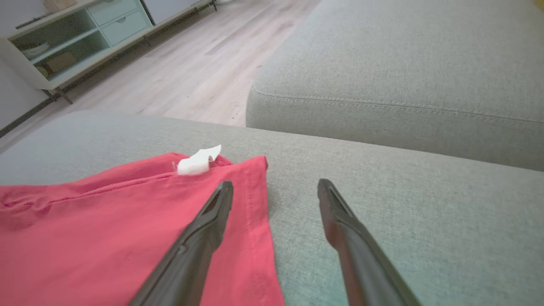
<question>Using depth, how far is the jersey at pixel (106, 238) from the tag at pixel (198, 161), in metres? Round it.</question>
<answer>0.08 metres</answer>
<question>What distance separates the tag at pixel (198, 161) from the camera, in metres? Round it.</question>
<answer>0.17 metres</answer>
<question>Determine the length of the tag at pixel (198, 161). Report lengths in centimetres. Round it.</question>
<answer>4 centimetres</answer>
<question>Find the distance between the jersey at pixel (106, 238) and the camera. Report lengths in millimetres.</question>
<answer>144 millimetres</answer>
